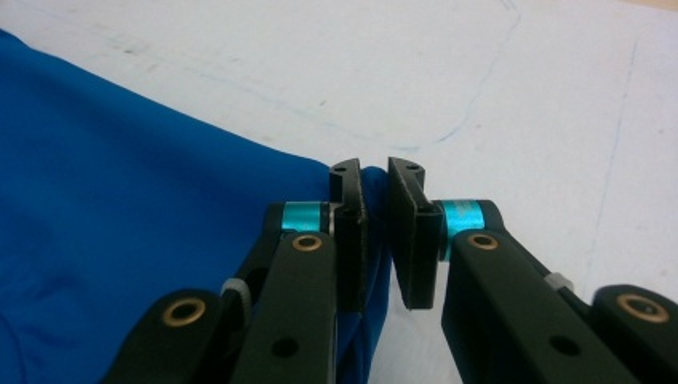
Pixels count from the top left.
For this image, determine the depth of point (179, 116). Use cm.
It's about 17.6 centimeters away.
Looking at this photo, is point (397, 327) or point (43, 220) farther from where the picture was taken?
Point (43, 220) is the farther one.
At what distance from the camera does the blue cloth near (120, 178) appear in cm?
Close to 16.7 centimeters.
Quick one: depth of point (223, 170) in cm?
About 14.9 centimeters from the camera.
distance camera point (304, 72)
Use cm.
Close to 22.0 centimeters.
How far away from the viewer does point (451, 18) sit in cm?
The depth is 24.6 centimeters.
